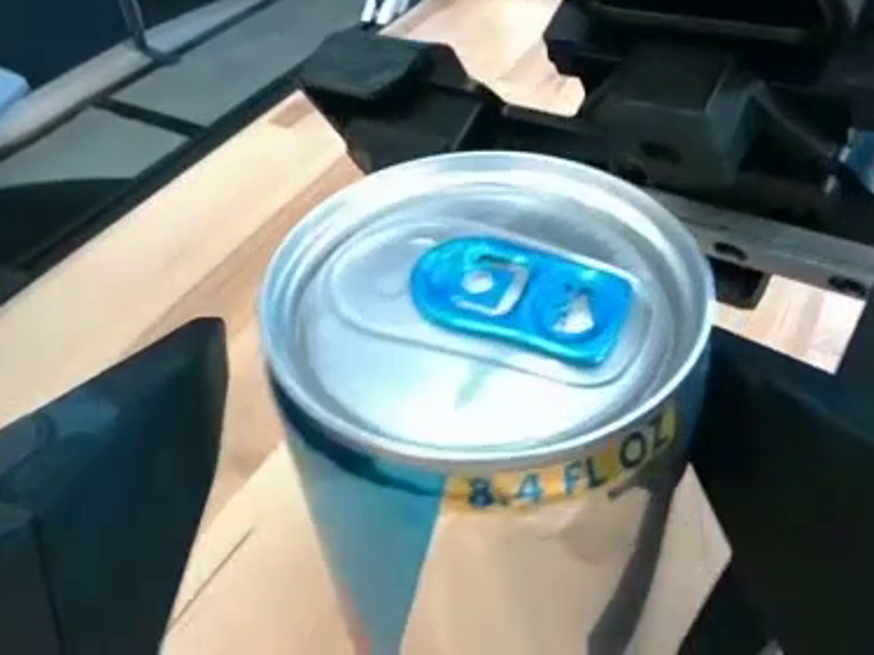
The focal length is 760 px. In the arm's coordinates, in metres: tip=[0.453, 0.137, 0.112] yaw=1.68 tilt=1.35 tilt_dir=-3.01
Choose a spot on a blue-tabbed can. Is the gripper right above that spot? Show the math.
Blue-tabbed can: at (488, 294)
Going straight down, the gripper lands at: (467, 366)
Offset right in the picture ≈ 0.003 m
Offset up in the picture ≈ -0.001 m
Picture right, in the arm's axes = (cos(yaw), sin(yaw)) = (cos(1.68), sin(1.68)) = (-0.109, 0.994)
Picture up, in the arm's axes = (-sin(yaw), cos(yaw)) = (-0.994, -0.109)
Move = offset right · picture right + offset up · picture up = 0.003 · (-0.109, 0.994) + (-0.001) · (-0.994, -0.109) = (0.001, 0.003) m
Target = tip + move = (0.453, 0.137) + (0.001, 0.003) = (0.454, 0.140) m
Length of the move = √(0.001² + 0.003²) = 0.003 m
Lined up (within 0.02 m)? 0.003 < 0.02, so yes
